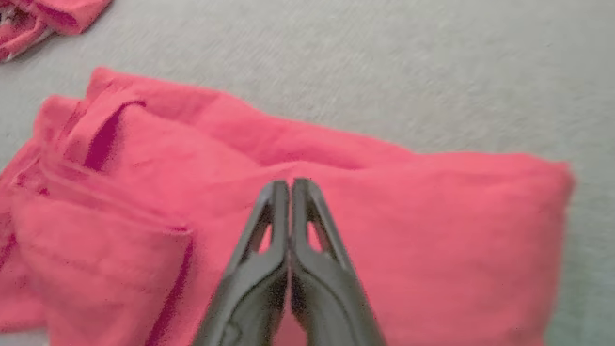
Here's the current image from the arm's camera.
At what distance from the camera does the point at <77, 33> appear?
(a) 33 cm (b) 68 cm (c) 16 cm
(a) 33 cm
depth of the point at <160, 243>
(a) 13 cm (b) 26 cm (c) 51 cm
(a) 13 cm
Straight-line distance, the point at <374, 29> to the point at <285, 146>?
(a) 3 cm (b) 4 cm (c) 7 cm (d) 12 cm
(d) 12 cm
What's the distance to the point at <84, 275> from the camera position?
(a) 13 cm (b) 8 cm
(a) 13 cm
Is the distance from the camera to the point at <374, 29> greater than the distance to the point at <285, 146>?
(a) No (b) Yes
(b) Yes
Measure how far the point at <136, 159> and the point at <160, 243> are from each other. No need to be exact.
5 cm.
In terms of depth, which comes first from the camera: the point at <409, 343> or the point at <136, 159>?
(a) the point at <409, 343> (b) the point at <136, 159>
(a) the point at <409, 343>
